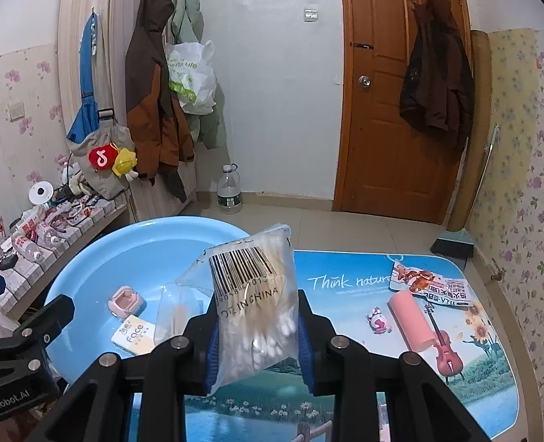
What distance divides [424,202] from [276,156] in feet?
3.64

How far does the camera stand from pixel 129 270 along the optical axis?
29.3 cm

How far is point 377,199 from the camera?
5.203 ft

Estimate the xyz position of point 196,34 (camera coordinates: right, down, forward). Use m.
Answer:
(-0.451, -1.189, 1.144)

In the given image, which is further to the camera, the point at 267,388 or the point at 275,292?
the point at 267,388

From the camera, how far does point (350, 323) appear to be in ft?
0.94

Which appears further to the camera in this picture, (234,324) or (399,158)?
(399,158)

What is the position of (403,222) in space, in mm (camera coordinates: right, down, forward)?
(954, 0, 1585)

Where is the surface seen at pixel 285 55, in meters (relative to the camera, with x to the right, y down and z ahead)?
(0.098, -0.995, 1.221)

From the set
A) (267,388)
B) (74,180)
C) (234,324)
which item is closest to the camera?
(234,324)

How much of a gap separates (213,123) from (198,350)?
53.87 inches

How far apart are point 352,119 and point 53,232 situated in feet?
5.34

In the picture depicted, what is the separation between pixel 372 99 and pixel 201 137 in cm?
105.6

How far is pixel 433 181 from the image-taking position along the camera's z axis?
1424 mm

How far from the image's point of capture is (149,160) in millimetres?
949

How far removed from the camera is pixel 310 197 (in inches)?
66.03

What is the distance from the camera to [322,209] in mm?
1699

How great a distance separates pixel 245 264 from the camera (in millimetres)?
115

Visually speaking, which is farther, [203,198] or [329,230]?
[203,198]

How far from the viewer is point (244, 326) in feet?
0.33

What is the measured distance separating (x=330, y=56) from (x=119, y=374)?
157.9cm

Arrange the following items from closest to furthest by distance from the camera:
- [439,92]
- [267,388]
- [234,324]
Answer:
[234,324]
[267,388]
[439,92]

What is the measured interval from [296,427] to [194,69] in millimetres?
1227
